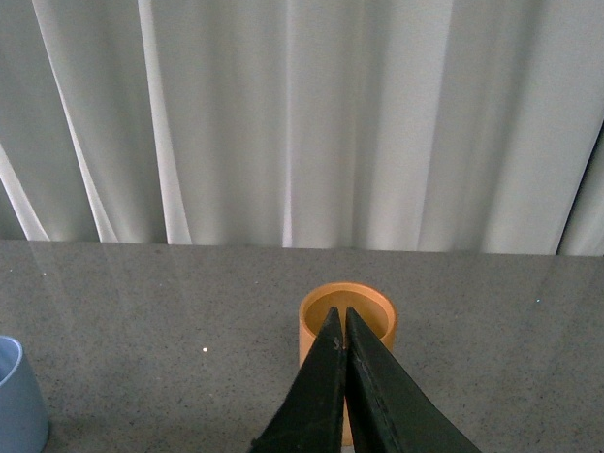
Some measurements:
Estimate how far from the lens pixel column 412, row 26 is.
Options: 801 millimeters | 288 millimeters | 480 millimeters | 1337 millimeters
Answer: 480 millimeters
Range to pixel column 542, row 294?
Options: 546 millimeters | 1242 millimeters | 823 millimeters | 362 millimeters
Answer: 546 millimeters
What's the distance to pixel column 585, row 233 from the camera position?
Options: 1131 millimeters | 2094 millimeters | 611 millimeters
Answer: 611 millimeters
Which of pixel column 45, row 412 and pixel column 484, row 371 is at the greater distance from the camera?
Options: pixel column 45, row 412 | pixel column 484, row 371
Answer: pixel column 484, row 371
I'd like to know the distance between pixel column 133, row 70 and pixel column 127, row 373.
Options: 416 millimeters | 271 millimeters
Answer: 416 millimeters
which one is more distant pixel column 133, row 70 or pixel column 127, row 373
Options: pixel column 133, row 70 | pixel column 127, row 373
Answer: pixel column 133, row 70
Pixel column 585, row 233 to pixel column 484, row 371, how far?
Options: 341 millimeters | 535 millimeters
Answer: 341 millimeters
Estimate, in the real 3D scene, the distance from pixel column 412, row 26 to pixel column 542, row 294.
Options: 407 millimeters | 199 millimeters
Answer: 407 millimeters
